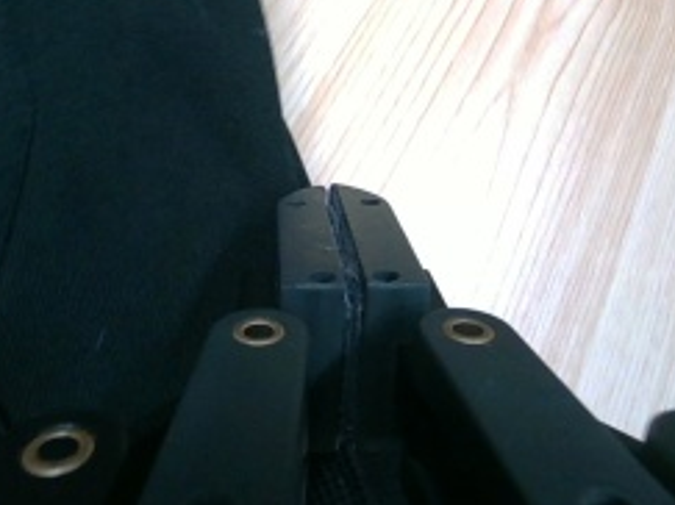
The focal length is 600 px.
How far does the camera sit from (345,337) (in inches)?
3.36

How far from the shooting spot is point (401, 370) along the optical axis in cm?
8.5

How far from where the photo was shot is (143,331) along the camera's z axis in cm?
9.4

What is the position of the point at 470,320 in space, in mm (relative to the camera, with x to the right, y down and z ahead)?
(17, 9, 81)

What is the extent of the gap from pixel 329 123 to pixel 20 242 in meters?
0.068

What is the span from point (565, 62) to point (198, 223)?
0.106 metres

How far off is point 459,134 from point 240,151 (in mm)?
56

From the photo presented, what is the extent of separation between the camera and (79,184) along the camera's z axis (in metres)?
0.097

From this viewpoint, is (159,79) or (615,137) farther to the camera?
(615,137)

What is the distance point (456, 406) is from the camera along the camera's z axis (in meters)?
0.067

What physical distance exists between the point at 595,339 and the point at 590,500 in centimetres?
8.8

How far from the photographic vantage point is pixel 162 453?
0.184 ft

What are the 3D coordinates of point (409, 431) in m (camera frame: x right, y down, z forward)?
(0.010, 0.024, 0.083)

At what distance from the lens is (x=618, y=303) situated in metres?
0.138

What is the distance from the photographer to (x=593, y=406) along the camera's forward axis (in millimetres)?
130

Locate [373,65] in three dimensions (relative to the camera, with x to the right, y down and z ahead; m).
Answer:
(0.008, -0.043, 0.139)

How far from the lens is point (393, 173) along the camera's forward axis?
0.435 ft

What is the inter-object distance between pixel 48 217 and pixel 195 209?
0.94 inches

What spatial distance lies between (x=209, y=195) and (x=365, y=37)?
2.45 inches

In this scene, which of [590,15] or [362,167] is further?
[590,15]

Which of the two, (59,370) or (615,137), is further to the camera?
(615,137)

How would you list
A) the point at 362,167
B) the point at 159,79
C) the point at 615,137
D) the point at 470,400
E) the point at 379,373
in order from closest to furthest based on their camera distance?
1. the point at 470,400
2. the point at 379,373
3. the point at 159,79
4. the point at 362,167
5. the point at 615,137

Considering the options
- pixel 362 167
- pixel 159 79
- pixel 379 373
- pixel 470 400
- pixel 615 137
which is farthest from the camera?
pixel 615 137
